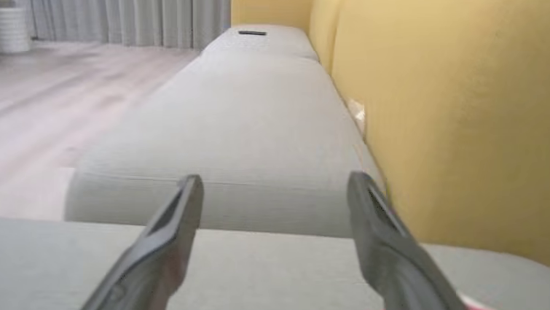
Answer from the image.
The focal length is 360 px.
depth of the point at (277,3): 262.2 cm.
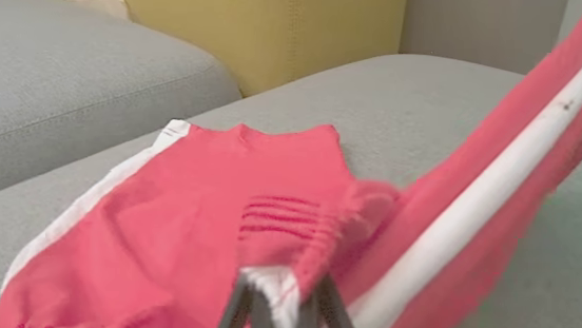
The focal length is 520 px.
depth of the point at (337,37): 81.2 cm.
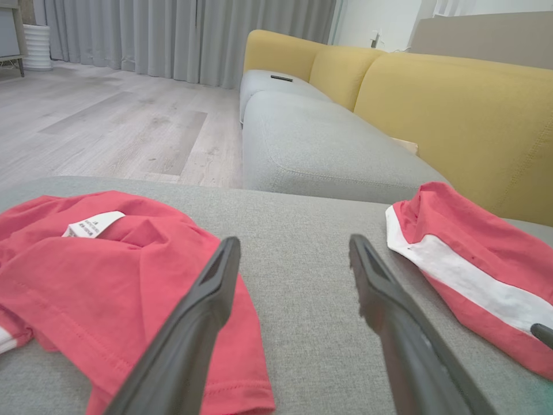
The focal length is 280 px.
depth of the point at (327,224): 37.0 cm.
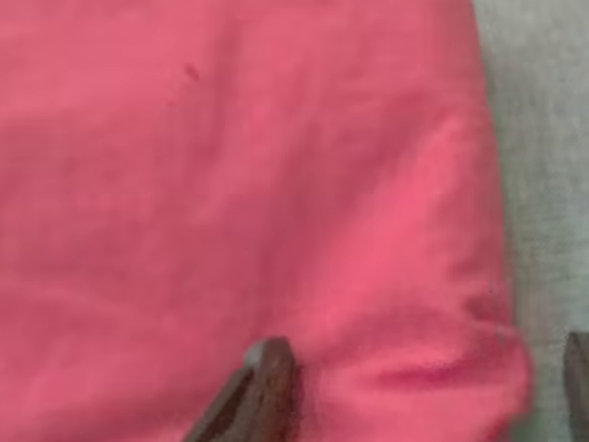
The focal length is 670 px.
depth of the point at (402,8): 12.0 cm.
